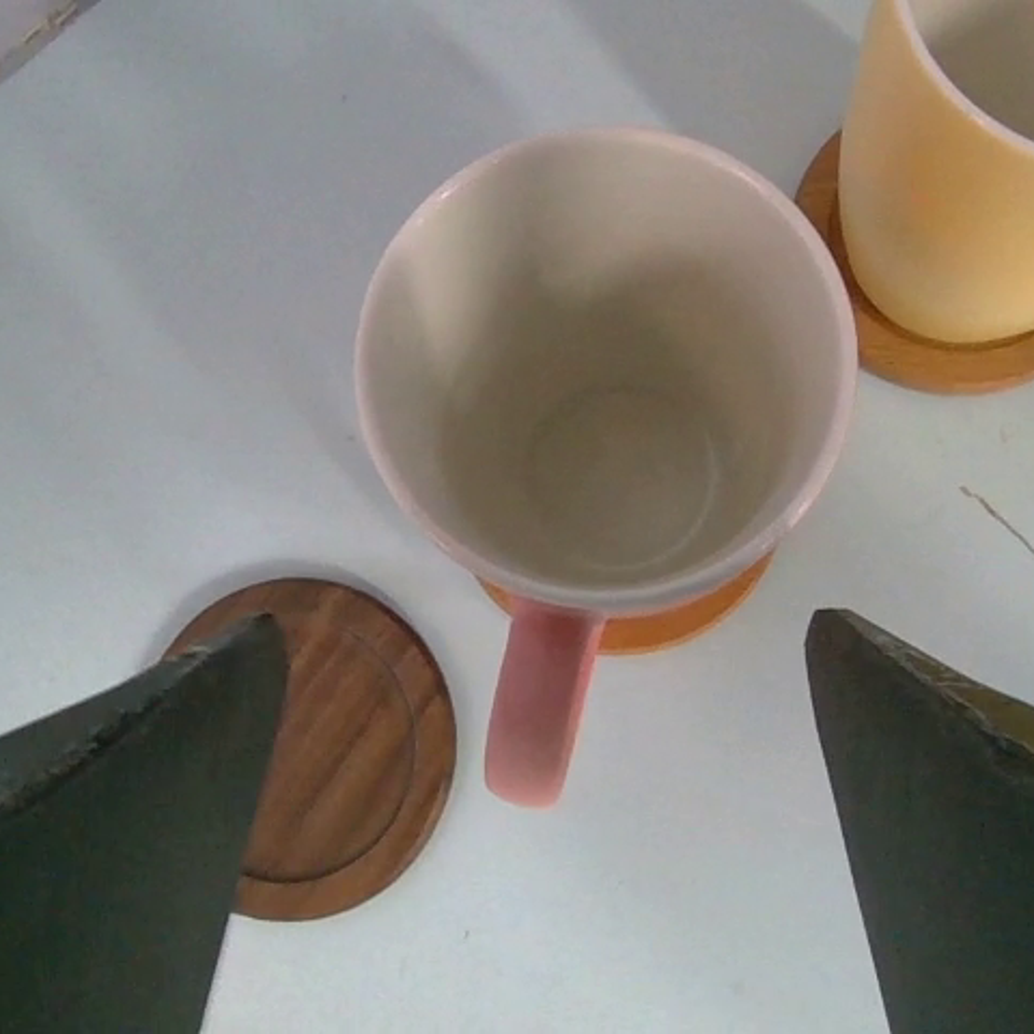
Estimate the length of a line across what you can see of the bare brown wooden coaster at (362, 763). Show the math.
Real size ≈ 8.8 cm
Edge pixels: (284, 580), (367, 899)
Size in the image = sqrt((367 - 284)^2 + (899 - 580)^2) = 330 px
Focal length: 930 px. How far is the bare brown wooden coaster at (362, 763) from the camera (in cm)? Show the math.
Depth = focal length * real size / size in the image = 930 * 8.8 / 330 = 24.8 cm
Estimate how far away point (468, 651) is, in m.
0.253
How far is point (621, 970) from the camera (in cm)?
23.5
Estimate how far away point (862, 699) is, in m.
0.126
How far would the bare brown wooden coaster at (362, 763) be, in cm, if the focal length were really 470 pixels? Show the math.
Depth = focal length * real size / size in the image = 470 * 8.8 / 330 = 12.5 cm
